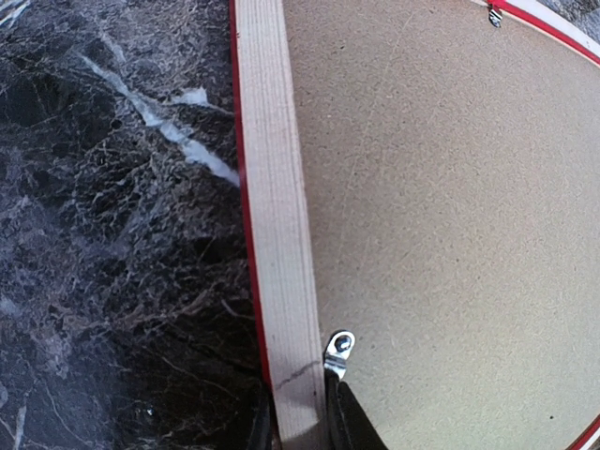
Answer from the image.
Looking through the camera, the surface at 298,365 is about 85mm away.
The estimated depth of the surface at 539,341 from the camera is 117mm.
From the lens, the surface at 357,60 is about 109mm away.
